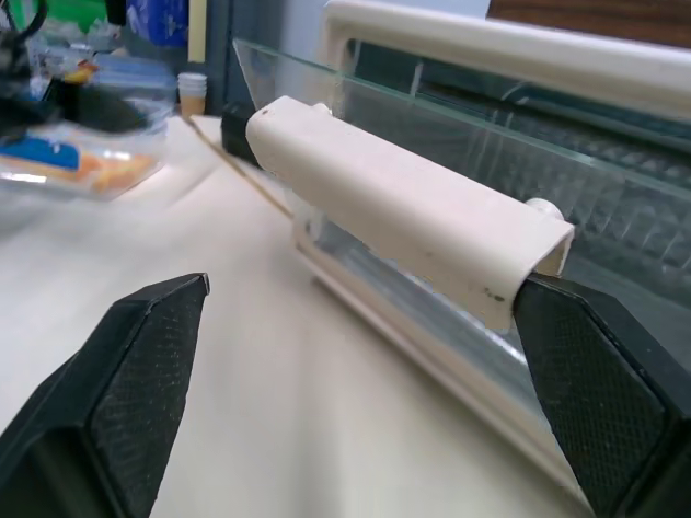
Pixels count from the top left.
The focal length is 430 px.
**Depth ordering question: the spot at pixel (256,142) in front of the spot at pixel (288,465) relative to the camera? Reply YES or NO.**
YES

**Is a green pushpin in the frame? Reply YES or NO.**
NO

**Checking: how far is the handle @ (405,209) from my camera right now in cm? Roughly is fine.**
11 cm

